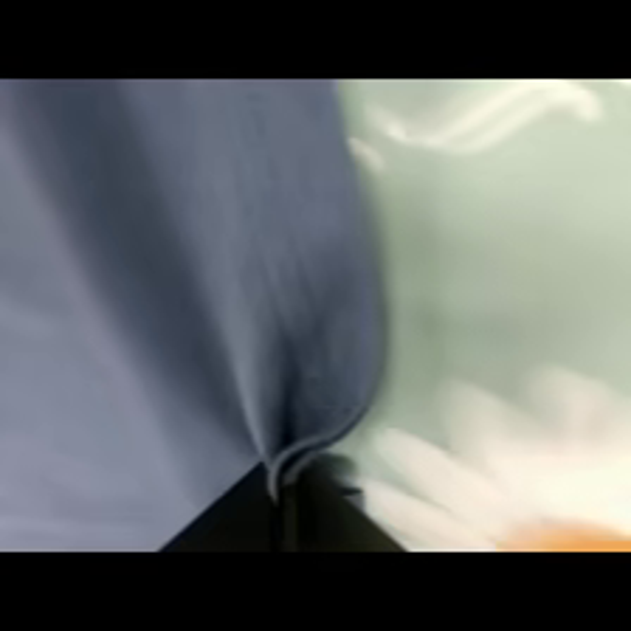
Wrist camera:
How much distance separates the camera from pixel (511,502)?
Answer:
Pixel (511,502) sits about 159 mm away.
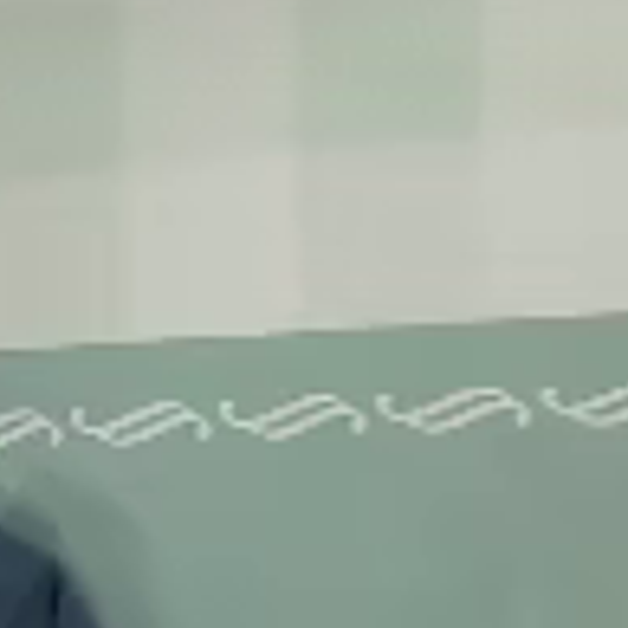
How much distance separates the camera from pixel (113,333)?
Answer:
Pixel (113,333) sits about 346 mm away.
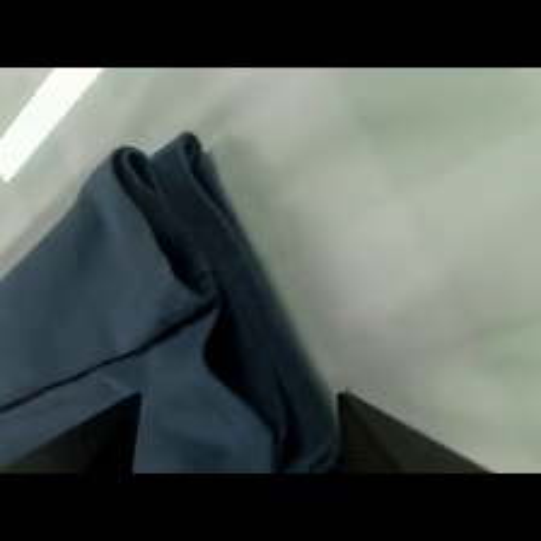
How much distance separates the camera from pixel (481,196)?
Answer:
Pixel (481,196) sits about 141 mm away.
